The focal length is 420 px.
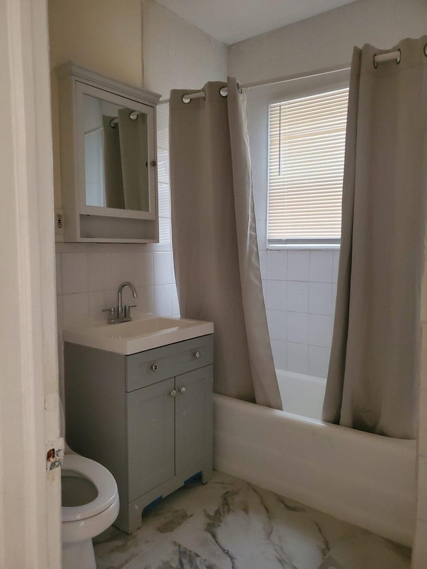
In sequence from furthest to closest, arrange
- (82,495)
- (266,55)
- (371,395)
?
1. (266,55)
2. (371,395)
3. (82,495)

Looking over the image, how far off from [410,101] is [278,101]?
1287 millimetres

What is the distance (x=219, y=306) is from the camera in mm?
2232

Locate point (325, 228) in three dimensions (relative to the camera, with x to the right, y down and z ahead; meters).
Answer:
(0.72, -0.36, 2.71)

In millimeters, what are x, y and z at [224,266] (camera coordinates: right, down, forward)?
(58, -95, 2215)

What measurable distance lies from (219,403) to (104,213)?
1.15 meters

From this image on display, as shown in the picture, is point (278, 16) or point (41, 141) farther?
point (278, 16)

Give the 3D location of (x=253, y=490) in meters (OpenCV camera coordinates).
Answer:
(0.20, 1.02, 2.08)

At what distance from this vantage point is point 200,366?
210 cm

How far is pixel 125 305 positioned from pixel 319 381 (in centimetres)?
129

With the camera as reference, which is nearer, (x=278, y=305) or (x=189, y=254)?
(x=189, y=254)

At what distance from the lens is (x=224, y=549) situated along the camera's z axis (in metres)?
1.69

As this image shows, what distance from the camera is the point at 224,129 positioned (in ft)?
7.13

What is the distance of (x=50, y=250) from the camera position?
0.70 meters

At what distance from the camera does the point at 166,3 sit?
7.91ft

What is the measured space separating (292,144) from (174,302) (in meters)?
1.31

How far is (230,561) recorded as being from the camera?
1.63m

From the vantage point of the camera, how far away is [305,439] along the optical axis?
1.95 metres

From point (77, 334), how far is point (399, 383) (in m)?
1.42

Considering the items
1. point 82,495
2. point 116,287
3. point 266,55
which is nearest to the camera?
point 82,495

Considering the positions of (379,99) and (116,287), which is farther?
(116,287)

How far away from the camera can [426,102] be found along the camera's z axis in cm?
166

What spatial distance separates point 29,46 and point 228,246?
162 centimetres
